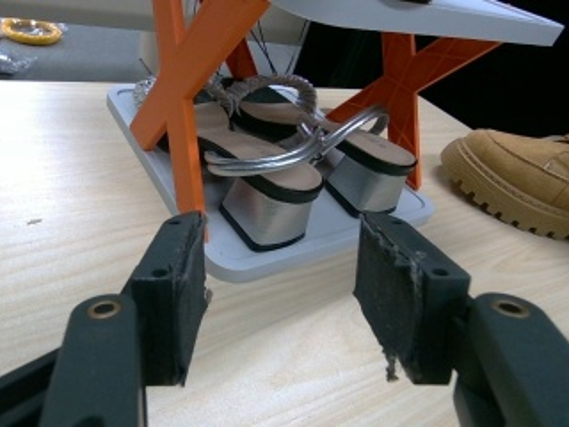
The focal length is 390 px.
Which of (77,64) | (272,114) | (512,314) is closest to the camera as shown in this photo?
(512,314)

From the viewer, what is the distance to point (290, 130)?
1.225 ft

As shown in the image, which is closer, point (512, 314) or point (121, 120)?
point (512, 314)

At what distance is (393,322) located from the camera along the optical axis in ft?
0.279

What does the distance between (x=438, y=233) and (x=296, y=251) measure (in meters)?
0.164

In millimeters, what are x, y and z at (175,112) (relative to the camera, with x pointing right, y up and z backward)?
(-71, 65, -245)

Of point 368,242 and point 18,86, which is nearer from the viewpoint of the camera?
point 368,242

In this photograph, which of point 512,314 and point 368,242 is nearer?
point 512,314

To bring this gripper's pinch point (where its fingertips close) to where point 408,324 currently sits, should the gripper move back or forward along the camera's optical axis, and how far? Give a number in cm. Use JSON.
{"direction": "back", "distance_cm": 3.5}

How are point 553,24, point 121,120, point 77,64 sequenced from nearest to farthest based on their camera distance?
1. point 553,24
2. point 121,120
3. point 77,64

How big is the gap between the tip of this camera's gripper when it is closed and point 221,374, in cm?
11.8

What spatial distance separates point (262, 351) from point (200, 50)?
171mm

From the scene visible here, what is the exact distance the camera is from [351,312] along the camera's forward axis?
260 mm

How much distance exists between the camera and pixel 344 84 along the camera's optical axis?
1.457 metres

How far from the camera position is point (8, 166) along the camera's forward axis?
0.261m

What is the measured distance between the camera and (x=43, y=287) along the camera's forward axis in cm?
20.0

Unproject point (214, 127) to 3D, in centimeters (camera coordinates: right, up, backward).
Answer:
(-6.3, 7.6, -33.8)

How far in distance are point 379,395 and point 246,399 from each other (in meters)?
0.077

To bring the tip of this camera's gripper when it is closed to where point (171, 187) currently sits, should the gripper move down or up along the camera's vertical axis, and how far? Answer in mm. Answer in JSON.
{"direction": "up", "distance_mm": 27}

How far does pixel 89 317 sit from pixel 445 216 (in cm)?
38.3

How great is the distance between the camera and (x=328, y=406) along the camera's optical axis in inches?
8.04

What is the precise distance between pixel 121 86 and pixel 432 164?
1.214 feet

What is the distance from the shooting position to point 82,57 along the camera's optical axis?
1804 mm

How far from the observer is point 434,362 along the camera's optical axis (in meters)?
0.078

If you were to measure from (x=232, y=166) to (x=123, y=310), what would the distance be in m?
0.155

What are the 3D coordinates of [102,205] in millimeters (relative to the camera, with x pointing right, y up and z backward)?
(-129, 6, -262)

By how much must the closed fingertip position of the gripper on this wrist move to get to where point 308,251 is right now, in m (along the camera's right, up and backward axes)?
(0.017, -0.019, -0.161)
